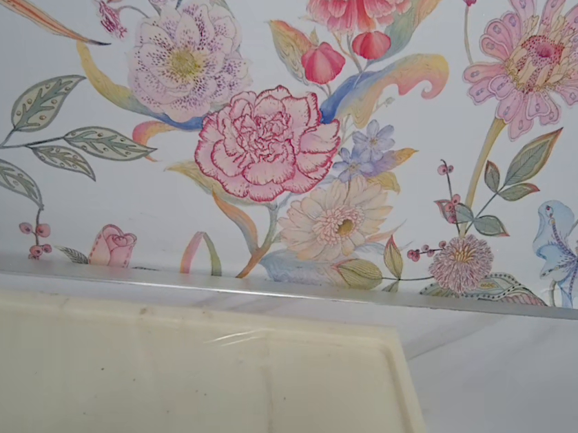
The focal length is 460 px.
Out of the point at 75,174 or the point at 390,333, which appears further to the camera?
the point at 75,174

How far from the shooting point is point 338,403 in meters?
0.183

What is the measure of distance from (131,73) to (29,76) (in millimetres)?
97

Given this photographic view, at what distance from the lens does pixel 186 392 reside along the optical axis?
17.4 cm

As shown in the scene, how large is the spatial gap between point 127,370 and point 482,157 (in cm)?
48.9

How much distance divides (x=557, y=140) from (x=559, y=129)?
13 mm

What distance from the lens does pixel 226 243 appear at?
573mm

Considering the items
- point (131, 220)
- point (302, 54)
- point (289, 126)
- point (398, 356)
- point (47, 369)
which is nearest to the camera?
point (47, 369)

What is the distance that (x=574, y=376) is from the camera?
1.738 feet

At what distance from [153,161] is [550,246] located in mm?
530

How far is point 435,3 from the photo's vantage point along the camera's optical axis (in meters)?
0.456

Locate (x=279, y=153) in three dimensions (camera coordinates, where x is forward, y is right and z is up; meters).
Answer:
(0.523, -0.010, 0.065)

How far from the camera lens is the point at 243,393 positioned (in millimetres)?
179

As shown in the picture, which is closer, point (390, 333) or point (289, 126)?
point (390, 333)

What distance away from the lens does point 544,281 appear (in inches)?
25.92

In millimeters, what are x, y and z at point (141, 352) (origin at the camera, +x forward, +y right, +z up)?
(184, -58, -51)

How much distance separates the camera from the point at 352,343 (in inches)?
8.20

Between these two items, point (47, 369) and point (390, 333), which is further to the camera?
point (390, 333)

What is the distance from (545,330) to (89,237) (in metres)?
0.578

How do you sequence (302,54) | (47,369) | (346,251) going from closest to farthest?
(47,369) < (302,54) < (346,251)

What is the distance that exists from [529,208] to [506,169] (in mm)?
72

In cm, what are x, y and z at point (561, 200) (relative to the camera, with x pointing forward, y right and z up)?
(59.2, 35.5, 1.9)

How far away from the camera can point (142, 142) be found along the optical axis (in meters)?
0.503
